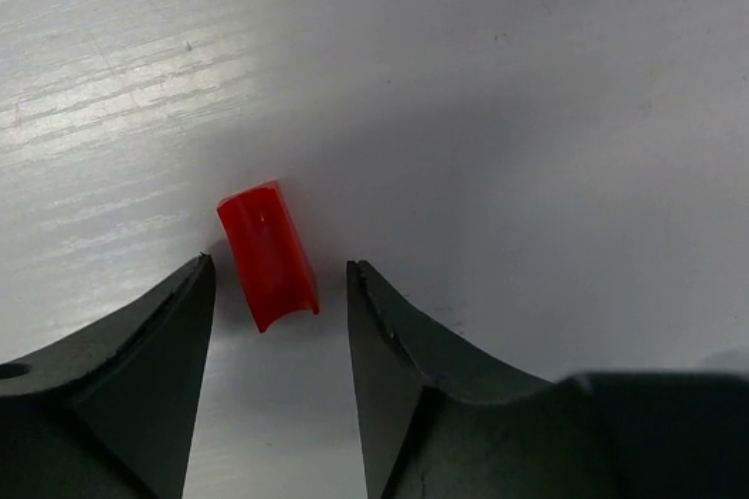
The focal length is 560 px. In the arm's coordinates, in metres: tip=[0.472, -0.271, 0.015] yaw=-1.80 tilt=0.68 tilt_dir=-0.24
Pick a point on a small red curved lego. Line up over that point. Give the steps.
Small red curved lego: at (270, 257)
Going straight down, the gripper lands at: (278, 267)
Error right in the image ≈ -0.001 m
Error up in the image ≈ 0.005 m
Image right, in the arm's axes = (cos(yaw), sin(yaw)) = (cos(-1.80), sin(-1.80)) = (-0.227, -0.974)
Image up, in the arm's axes = (-sin(yaw), cos(yaw)) = (0.974, -0.227)
Move = error right * image right + error up * image up = -0.001 * (-0.227, -0.974) + 0.005 * (0.974, -0.227) = (0.005, 0.000) m
New position = tip + move = (0.472, -0.271) + (0.005, 0.000) = (0.477, -0.271) m
Distance to move = sqrt(0.005^2 + 0.000^2) = 0.005 m
Already lined up (within 0.02 m)? 0.005 < 0.02, so yes
